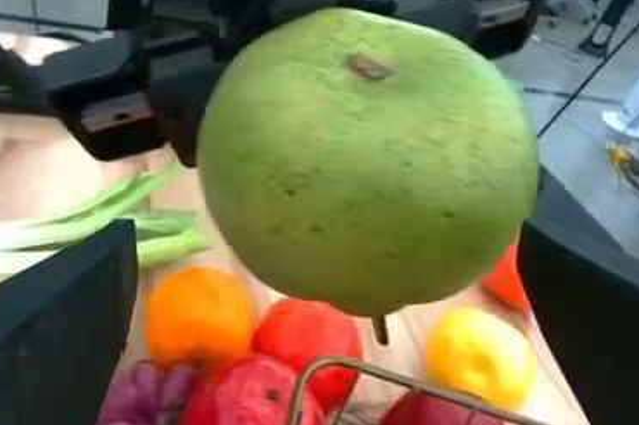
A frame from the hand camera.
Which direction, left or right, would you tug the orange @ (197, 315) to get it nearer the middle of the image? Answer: right
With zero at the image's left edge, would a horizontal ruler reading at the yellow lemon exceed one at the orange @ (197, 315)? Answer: yes
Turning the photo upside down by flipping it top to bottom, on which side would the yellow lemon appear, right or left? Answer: right
